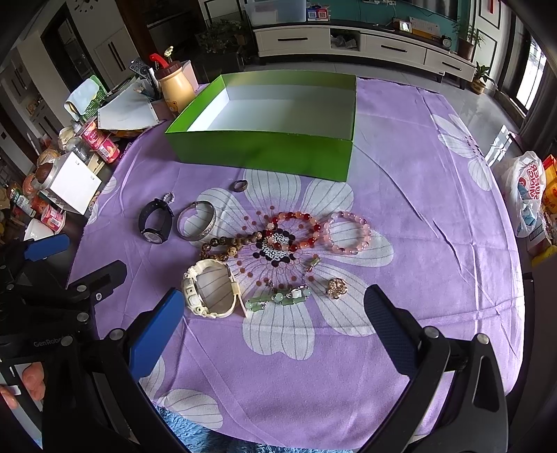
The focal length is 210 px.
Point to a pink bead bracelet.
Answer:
(345, 232)

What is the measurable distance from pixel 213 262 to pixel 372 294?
17.8cm

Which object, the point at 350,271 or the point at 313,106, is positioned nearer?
the point at 350,271

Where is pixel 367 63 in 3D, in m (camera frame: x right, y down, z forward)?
(0.788, -1.398, 1.320)

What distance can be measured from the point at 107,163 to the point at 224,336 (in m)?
0.53

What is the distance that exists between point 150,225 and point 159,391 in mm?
241

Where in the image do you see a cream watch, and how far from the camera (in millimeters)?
(209, 289), 237 millimeters

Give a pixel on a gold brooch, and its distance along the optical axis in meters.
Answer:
[336,287], 0.206 meters

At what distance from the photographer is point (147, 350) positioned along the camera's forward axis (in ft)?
0.22

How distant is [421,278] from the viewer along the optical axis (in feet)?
0.66

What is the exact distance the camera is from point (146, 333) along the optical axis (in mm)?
68

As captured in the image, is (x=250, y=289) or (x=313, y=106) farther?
(x=313, y=106)

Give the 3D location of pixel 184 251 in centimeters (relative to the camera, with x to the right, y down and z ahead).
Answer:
(-12.0, 3.2, 26.4)

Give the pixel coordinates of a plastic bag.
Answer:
(527, 190)

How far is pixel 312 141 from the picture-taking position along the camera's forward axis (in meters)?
0.23

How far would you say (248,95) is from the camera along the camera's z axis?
0.40 meters

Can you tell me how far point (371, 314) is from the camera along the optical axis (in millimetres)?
97

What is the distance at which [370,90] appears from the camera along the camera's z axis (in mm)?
387

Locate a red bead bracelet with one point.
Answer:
(292, 232)

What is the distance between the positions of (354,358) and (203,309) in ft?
0.54

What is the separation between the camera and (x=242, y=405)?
16.7 cm

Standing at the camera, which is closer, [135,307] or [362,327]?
[362,327]
